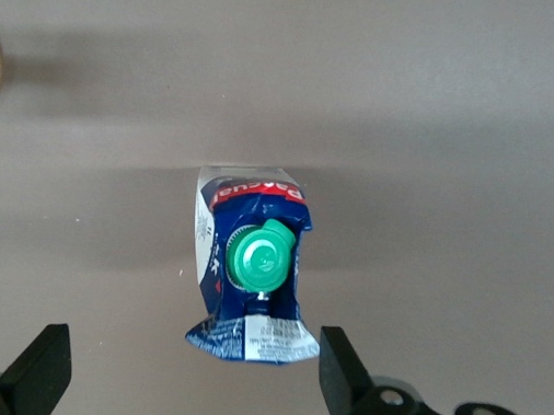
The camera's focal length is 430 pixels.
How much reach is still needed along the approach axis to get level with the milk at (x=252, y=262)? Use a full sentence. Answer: Measured along the approach axis, the fingertips are short of the milk at (x=252, y=262) by 3.7 centimeters.
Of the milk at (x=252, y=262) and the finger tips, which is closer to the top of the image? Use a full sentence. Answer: The milk at (x=252, y=262) is nearer the top of the image than the finger tips.
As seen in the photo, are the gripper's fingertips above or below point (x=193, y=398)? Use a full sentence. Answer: The gripper's fingertips appear above point (x=193, y=398) in the photo.
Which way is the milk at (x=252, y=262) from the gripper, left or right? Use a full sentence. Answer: To bring the tool in line with the milk at (x=252, y=262), nudge it right.
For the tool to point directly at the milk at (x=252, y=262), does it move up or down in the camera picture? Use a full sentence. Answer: For the fingers to point right at the milk at (x=252, y=262), the wrist-cam view says move up.
